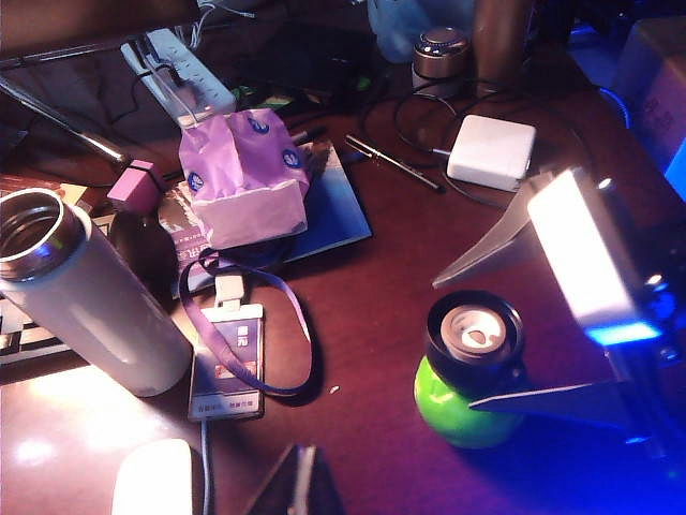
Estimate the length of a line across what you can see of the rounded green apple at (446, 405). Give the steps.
Physical size ~ 7.1 cm
Edge pixels: (414, 384), (503, 441)
Apparent size = sqrt((503 - 414)**2 + (441 - 384)**2) = 106 px
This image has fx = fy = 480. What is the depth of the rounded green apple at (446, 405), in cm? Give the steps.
Depth = focal length * physical size / apparent size = 480 * 7.1 / 106 = 32.2 cm
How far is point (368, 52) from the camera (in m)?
0.651
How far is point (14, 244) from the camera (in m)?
0.290
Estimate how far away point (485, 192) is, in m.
0.522
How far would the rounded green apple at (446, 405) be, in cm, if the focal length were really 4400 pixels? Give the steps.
Depth = focal length * physical size / apparent size = 4400 * 7.1 / 106 = 294.7 cm
